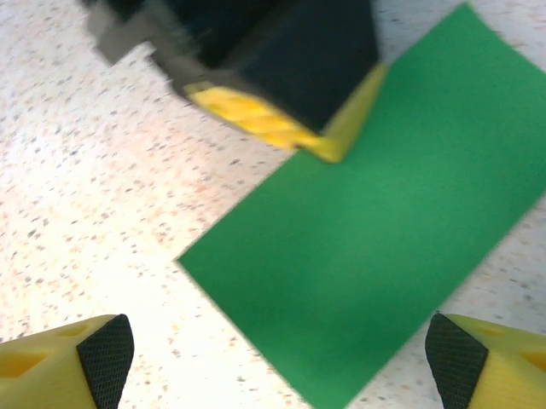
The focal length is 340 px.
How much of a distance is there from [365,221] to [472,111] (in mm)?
80

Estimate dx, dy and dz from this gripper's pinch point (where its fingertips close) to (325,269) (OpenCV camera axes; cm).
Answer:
(2.0, -0.9, 4.4)

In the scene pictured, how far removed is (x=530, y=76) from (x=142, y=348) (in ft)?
0.81

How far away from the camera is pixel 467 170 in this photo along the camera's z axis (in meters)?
0.16

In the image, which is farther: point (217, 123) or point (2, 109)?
point (2, 109)

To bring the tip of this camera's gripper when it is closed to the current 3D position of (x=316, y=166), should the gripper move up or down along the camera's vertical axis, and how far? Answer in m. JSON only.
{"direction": "up", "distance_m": 0.052}

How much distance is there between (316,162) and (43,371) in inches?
4.28

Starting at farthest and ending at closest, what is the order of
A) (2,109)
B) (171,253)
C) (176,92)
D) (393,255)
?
1. (2,109)
2. (171,253)
3. (393,255)
4. (176,92)

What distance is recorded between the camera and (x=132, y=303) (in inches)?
7.15

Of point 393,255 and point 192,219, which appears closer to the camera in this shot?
point 393,255

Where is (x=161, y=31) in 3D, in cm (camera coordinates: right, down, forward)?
(-2.6, -4.1, 7.6)

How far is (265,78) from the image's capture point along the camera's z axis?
86 millimetres

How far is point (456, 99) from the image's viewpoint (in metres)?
0.16

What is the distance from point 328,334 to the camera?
0.448 feet

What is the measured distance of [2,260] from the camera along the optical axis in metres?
0.20

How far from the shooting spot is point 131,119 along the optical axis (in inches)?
8.11

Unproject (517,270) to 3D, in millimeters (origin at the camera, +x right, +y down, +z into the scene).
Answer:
(118, 30, 160)

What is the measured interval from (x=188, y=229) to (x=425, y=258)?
0.400 ft

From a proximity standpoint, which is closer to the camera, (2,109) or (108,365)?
(108,365)

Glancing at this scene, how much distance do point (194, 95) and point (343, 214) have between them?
75mm

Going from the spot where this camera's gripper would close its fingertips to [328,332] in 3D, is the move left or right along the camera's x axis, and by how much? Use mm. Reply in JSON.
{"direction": "right", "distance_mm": 21}

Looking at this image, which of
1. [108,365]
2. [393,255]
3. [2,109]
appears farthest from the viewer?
[2,109]

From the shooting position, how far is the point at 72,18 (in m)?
0.23

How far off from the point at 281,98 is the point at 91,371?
0.08m

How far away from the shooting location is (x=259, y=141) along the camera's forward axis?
0.630 feet

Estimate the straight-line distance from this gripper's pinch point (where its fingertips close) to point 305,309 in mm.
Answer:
43

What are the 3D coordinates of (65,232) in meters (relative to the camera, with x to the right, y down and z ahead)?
(-0.124, 0.014, 0.196)
